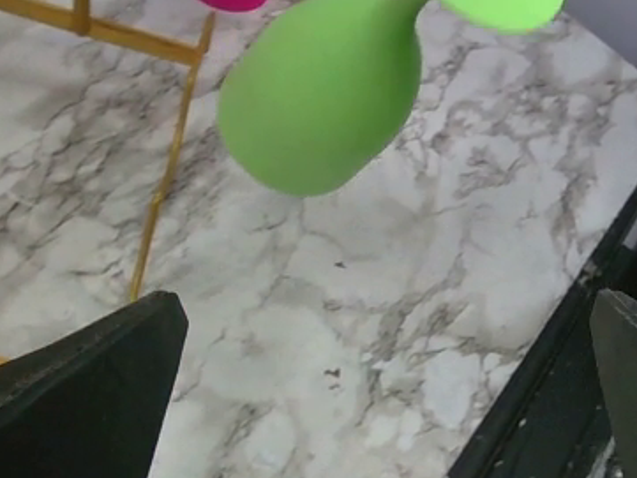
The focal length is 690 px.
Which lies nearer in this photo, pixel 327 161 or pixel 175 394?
pixel 327 161

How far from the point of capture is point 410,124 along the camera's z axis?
57.1 centimetres

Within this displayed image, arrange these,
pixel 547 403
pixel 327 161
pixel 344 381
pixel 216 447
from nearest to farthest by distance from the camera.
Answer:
pixel 327 161 → pixel 216 447 → pixel 344 381 → pixel 547 403

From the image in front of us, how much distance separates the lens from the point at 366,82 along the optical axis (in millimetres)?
292

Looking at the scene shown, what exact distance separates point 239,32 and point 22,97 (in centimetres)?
17.5

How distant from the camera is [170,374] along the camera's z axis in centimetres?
14.8

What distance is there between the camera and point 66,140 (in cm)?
47.6

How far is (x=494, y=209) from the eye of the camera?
54.7cm

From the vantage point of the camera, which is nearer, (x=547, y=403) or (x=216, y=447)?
(x=216, y=447)

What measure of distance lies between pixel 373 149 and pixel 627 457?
222 millimetres

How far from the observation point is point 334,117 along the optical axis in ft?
1.00

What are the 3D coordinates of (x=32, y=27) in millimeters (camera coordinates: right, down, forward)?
(-201, -151, 518)

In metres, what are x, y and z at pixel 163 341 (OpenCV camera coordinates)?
(-0.030, 0.020, 0.144)

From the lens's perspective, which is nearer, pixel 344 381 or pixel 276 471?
pixel 276 471

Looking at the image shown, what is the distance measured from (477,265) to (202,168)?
21.1cm

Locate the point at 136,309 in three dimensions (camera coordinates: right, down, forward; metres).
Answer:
(-0.034, 0.013, 0.138)

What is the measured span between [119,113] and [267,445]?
0.25 metres

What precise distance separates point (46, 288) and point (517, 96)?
17.12 inches

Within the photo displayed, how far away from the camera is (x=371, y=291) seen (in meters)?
0.48

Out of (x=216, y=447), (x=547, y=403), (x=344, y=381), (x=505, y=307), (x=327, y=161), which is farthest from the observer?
(x=505, y=307)

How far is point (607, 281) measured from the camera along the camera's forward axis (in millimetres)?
539

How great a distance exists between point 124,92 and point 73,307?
0.17 meters

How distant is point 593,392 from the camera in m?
0.48
